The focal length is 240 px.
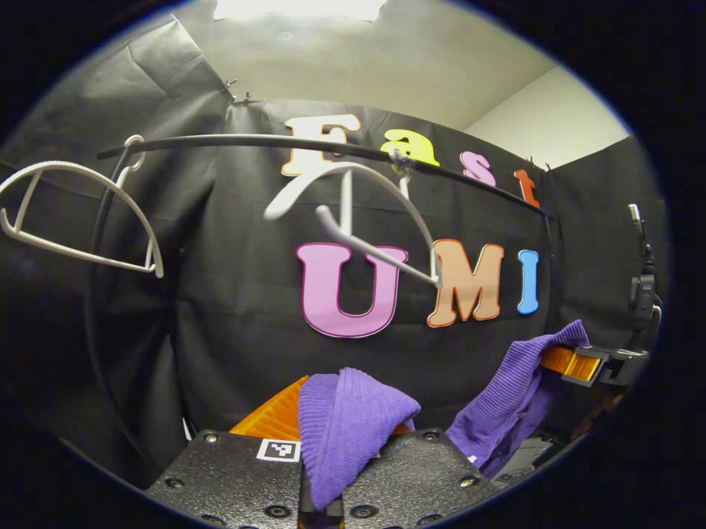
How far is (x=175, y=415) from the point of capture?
364mm

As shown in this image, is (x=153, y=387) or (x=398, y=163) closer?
(x=398, y=163)

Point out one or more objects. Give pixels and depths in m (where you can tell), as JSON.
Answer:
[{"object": "purple knit garment", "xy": [348, 425]}, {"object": "black rail", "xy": [261, 142], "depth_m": 0.224}, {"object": "bare white hanger", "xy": [363, 220]}]

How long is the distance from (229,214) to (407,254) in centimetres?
52.9

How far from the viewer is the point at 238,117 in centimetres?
67.7

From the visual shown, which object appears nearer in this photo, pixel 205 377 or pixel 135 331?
pixel 135 331

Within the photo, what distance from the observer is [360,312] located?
646 mm

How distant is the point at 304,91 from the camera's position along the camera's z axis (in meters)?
1.494

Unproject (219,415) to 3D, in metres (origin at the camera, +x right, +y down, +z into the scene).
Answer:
(-0.356, 0.491, 0.451)

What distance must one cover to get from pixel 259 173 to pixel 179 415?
0.865 metres

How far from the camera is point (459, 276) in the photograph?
68.2cm

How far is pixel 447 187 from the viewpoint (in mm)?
749

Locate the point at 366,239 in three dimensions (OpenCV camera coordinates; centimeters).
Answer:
(4.0, -8.2, 66.9)

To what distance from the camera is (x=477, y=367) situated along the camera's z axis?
669 mm

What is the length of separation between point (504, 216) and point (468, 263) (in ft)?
1.084

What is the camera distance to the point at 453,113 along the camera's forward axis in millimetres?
1724

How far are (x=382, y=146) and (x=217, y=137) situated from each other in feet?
2.220

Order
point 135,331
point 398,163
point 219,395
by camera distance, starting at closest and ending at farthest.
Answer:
point 398,163
point 135,331
point 219,395
